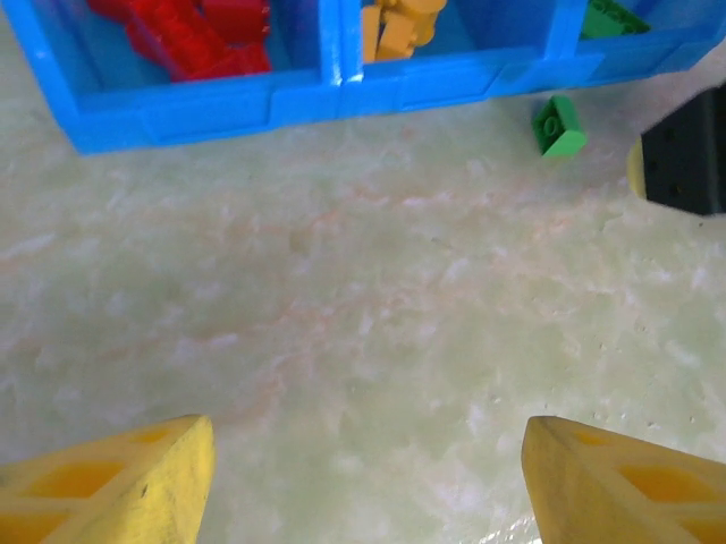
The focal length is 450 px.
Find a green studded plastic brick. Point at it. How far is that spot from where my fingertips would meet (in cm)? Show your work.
Where the fingertips would meet: at (368, 410), depth ≈ 9.5 cm
Green studded plastic brick: at (560, 136), depth ≈ 31.8 cm
Ahead = object depth - fingertip depth = 31.8 - 9.5 = 22.3 cm
Right of the fingertips ≈ 14.1 cm
Down from the fingertips ≈ -12.7 cm
Distance = sqrt(ahead^2 + right^2 + down^2) = sqrt(22.3^2 + 14.1^2 + (-12.7)^2) = 29.3 cm
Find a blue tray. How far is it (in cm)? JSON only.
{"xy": [484, 57], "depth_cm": 27.9}
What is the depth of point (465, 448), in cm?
25.7
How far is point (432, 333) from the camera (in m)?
0.277
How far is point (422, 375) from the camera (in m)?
0.267
